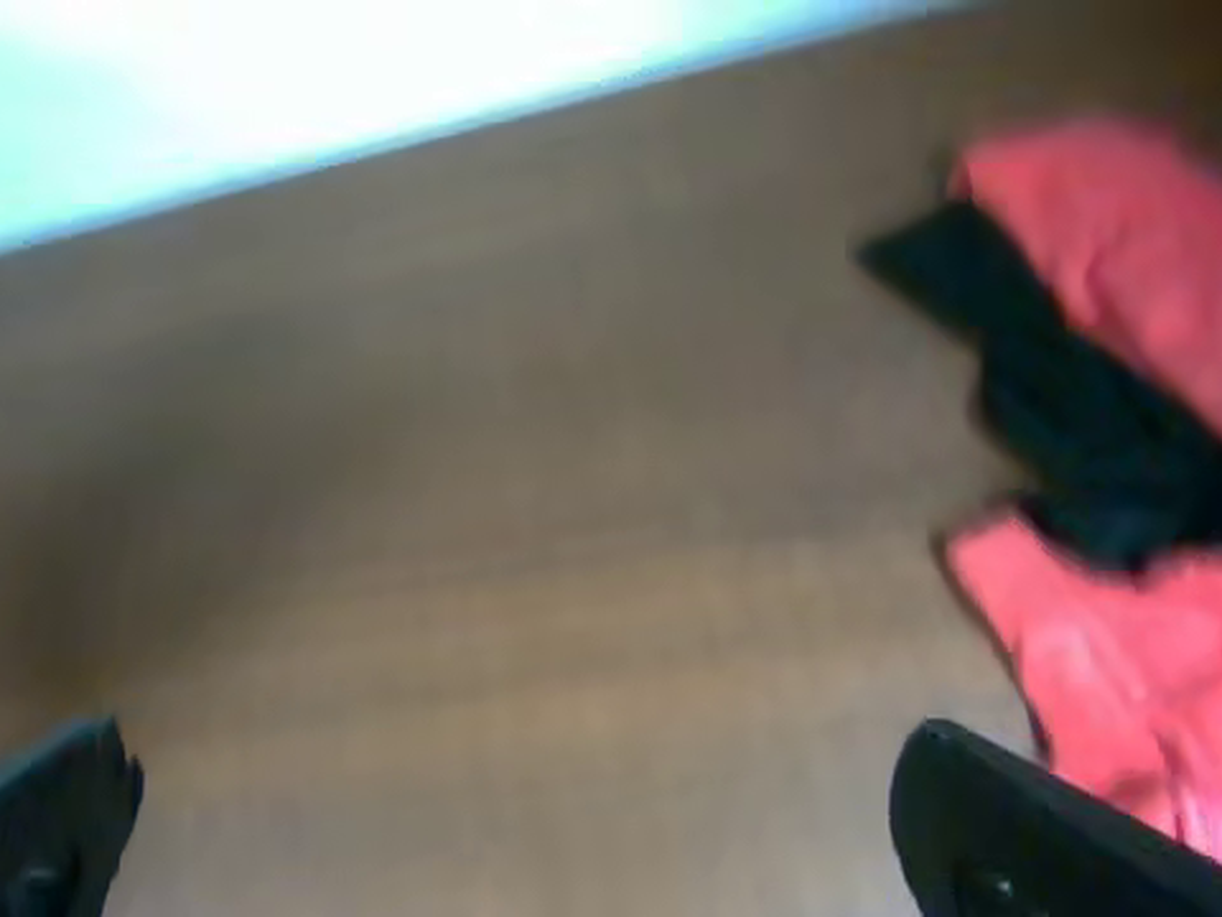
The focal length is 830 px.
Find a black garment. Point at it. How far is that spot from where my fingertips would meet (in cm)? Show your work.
Where the fingertips would meet: pixel (510, 759), depth: about 9.5 cm
Black garment: pixel (1149, 487), depth: about 42.3 cm
Ahead = object depth - fingertip depth = 42.3 - 9.5 = 32.8 cm
Right of the fingertips: about 33.0 cm
Down from the fingertips: about -1.8 cm
Total distance = sqrt(ahead^2 + right^2 + down^2) = sqrt(32.8^2 + 33.0^2 + (-1.8)^2) = 46.6 cm
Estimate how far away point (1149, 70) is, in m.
0.575
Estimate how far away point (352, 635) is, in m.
0.502
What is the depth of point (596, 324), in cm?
57.2
